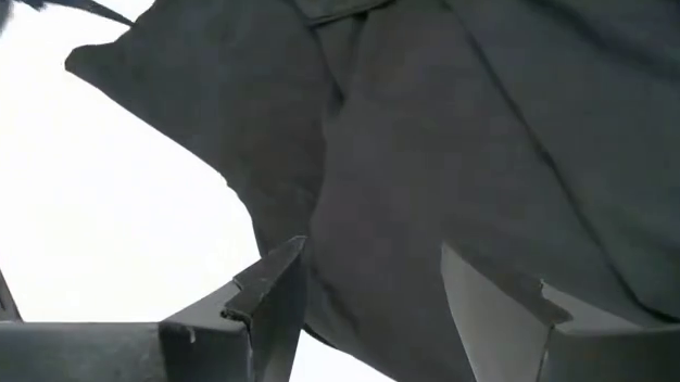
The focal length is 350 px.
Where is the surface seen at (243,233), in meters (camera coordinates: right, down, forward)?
(-0.095, 0.042, 0.348)

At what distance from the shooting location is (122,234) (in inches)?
14.74

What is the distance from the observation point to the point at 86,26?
1.453 feet

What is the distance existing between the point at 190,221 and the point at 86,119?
193mm

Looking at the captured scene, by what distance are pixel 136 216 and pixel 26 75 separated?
25.8 centimetres

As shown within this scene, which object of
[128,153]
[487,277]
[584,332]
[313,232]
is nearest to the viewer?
[584,332]

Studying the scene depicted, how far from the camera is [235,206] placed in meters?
0.355

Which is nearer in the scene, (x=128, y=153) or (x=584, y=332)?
(x=584, y=332)

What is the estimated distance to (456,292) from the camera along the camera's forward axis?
9.4cm

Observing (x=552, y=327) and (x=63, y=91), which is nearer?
(x=552, y=327)

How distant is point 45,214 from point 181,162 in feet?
0.570

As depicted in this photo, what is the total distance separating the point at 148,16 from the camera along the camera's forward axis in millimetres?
337

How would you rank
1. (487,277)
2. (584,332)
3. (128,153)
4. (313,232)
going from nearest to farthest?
(584,332) → (487,277) → (313,232) → (128,153)

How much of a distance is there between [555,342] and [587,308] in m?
0.012

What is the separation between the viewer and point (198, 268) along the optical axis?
351mm

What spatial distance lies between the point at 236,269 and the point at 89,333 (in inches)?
12.72

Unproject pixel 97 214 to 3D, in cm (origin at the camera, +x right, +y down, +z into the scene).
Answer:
(-26.8, 2.6, 38.5)

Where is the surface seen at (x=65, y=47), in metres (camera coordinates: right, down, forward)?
(-0.346, -0.182, 0.442)

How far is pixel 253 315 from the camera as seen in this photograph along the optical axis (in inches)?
2.40

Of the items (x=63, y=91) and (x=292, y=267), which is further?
(x=63, y=91)

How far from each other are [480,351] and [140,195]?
39.0 centimetres

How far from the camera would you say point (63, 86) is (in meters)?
0.430

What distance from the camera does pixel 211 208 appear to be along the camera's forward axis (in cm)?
36.2
